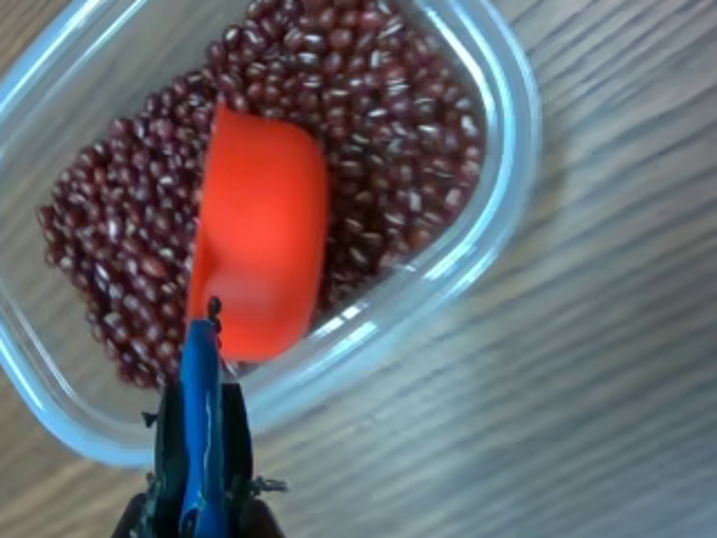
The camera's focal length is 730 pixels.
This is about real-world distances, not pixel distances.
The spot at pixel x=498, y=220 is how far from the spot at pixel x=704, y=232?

8.6 centimeters.

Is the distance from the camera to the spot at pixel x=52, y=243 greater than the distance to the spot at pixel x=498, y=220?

Yes.

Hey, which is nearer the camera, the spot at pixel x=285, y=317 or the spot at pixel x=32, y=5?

The spot at pixel x=285, y=317.

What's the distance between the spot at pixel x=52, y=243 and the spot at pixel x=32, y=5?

10.7 centimeters.

